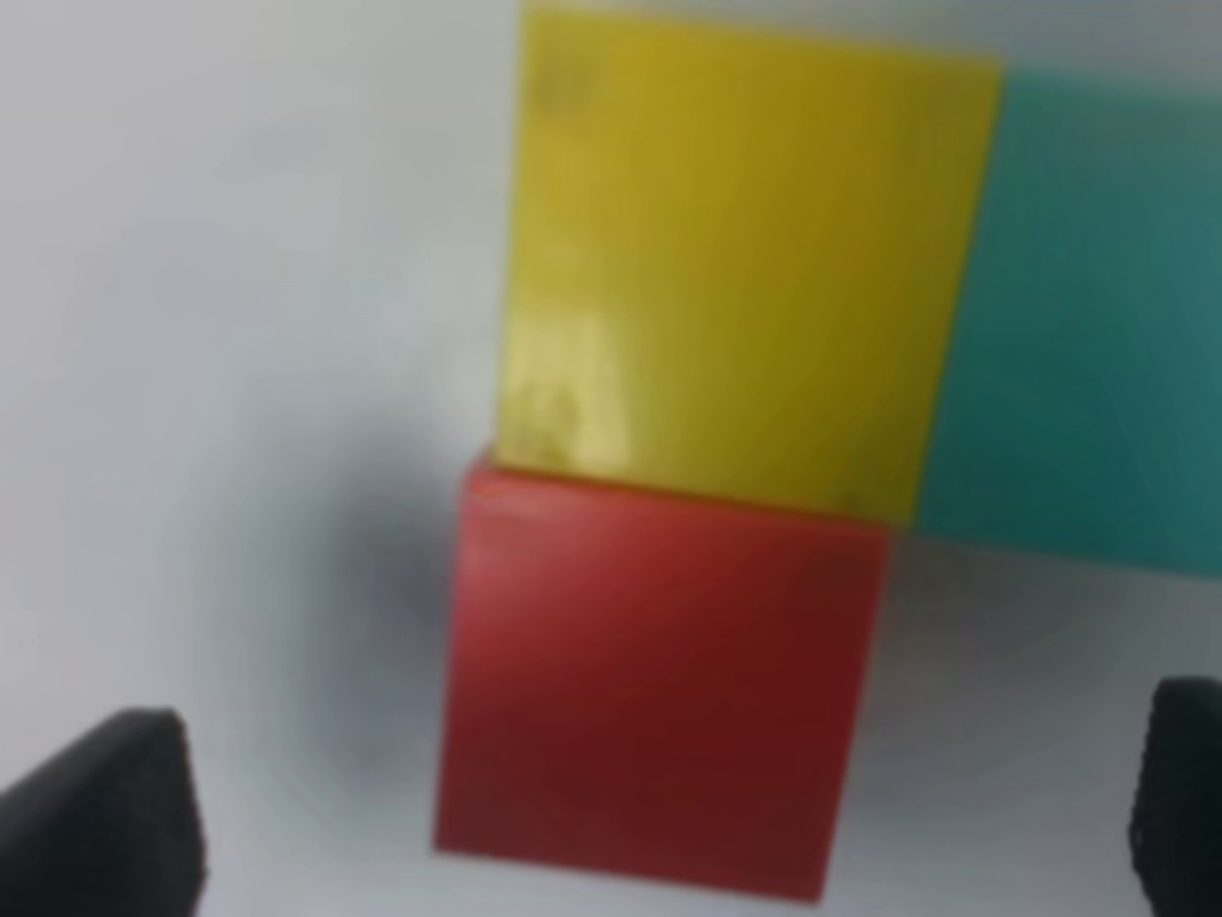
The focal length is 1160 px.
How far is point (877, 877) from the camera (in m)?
0.150
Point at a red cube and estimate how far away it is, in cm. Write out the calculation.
Location: (659, 650)
Endpoints: (452, 656), (854, 717)
Apparent size = sqrt((854 - 452)**2 + (717 - 656)**2) = 407 px
Real size ~ 3.8 cm
Depth = focal length * real size / apparent size = 1160 * 3.8 / 407 = 10.8 cm
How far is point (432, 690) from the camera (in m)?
0.154
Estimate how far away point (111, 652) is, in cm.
15.5
